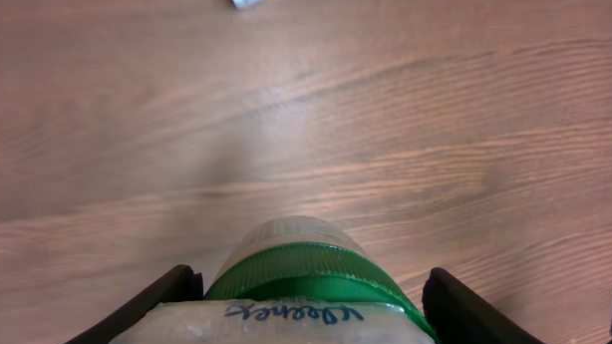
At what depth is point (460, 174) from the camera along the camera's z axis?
0.447 metres

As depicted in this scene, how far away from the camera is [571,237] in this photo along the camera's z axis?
485 mm

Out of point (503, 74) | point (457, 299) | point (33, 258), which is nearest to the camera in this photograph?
point (457, 299)

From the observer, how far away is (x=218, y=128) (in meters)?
0.387

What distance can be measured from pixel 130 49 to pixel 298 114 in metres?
0.206

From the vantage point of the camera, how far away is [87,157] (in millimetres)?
362

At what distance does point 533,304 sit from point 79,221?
2.048ft

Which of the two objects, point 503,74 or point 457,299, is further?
point 503,74

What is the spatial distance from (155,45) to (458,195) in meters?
0.430

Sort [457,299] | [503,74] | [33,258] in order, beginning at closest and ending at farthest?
1. [457,299]
2. [33,258]
3. [503,74]

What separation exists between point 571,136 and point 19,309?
75.3cm

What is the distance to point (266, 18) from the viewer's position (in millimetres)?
391

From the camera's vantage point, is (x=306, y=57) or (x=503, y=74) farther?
(x=503, y=74)

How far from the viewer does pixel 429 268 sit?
1.460ft

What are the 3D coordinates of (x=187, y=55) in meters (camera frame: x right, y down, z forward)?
(-0.138, -0.136, 0.377)

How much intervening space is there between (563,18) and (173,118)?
0.562 metres

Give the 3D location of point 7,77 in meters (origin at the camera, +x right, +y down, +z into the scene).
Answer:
(-0.321, -0.102, 0.345)

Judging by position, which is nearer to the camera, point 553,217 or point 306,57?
point 306,57

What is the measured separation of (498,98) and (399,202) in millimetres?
208

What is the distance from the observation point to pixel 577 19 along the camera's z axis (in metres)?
0.471

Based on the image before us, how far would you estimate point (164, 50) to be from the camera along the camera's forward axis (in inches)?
14.65

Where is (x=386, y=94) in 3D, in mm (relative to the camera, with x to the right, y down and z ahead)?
(105, -102, 422)

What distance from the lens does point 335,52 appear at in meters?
0.408
